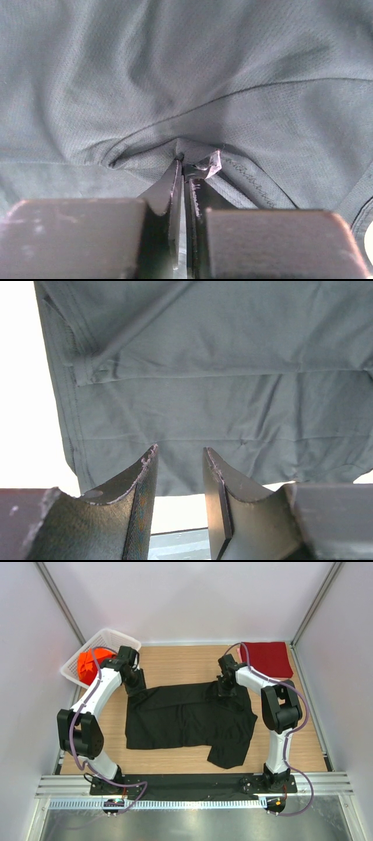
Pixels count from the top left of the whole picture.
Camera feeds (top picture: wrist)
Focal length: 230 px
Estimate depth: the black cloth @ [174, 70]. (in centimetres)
Its depth is about 12.8 cm.
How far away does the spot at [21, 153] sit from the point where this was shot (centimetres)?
I'd say 17.8 cm.
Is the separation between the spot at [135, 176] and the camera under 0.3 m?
Yes
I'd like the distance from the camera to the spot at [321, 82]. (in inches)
Maybe 4.9 in.
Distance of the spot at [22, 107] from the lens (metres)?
It's roughly 0.158 m from the lens.
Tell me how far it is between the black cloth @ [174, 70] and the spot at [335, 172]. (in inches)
Around 4.9 in, point to point.
